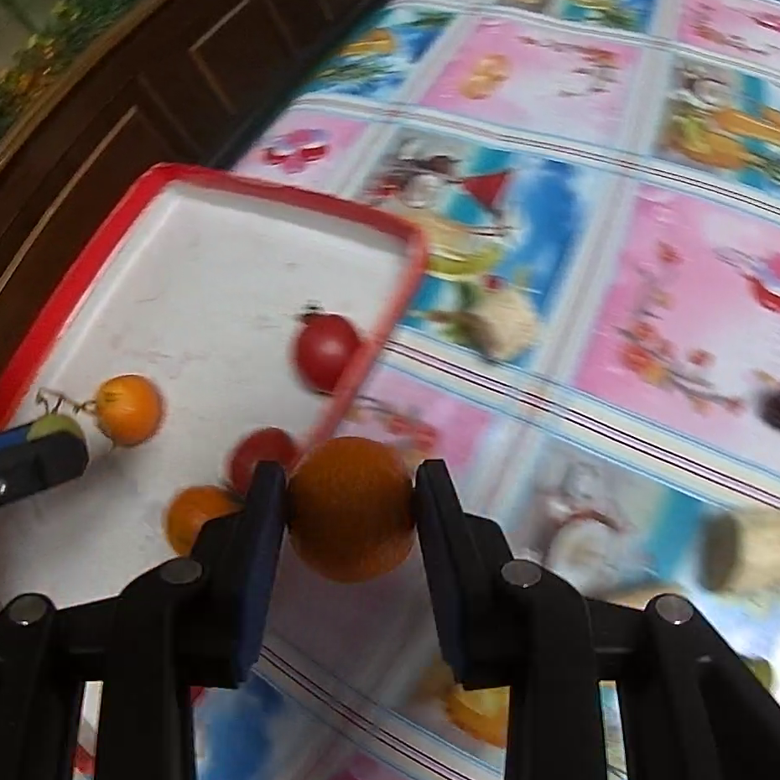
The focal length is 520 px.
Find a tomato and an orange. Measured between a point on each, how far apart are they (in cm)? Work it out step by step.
Tomato: pixel (270, 444), depth ≈ 19.6 cm
Orange: pixel (354, 489), depth ≈ 10.9 cm
Offset across the image ≈ 3.2 cm
Depth offset = 19.6 - 10.9 = 8.7 cm
Straight-line distance = √(offset across the image² + depth offset²) = √(3.2² + 8.7²) = 9.3 cm
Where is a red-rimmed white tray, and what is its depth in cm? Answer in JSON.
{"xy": [191, 288], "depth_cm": 28.0}
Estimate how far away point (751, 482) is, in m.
0.14
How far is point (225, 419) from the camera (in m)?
0.23
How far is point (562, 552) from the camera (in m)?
0.16
